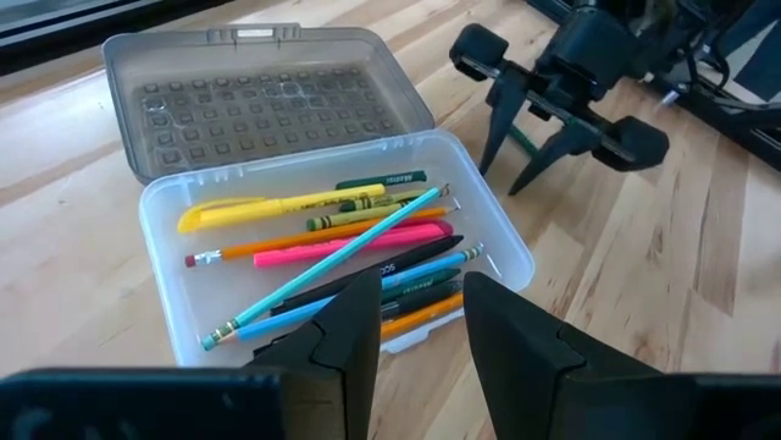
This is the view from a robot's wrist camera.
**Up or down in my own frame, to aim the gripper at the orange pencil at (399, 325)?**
Down.

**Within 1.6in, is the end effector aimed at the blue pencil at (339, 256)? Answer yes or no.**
No.

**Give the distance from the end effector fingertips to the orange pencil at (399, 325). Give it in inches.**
6.0in.

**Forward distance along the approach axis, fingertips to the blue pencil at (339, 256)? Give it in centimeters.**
13.7cm.

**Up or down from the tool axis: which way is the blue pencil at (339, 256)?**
Down.

